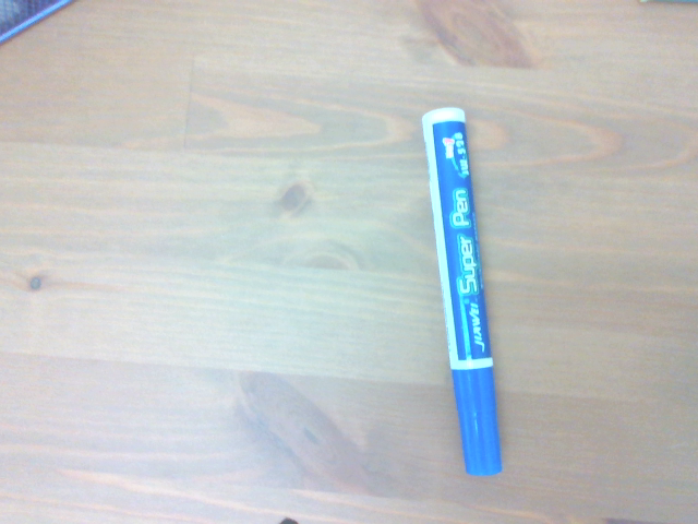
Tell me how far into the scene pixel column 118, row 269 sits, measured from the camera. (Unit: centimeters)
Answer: 28 cm.
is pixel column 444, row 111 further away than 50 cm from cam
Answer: Nope.
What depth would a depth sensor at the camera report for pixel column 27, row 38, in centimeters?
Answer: 30 cm.
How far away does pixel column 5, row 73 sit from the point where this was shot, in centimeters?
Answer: 30 cm.
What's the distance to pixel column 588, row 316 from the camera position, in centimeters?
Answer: 27 cm.
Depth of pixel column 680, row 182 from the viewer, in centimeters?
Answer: 27 cm.
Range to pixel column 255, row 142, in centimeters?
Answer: 29 cm.
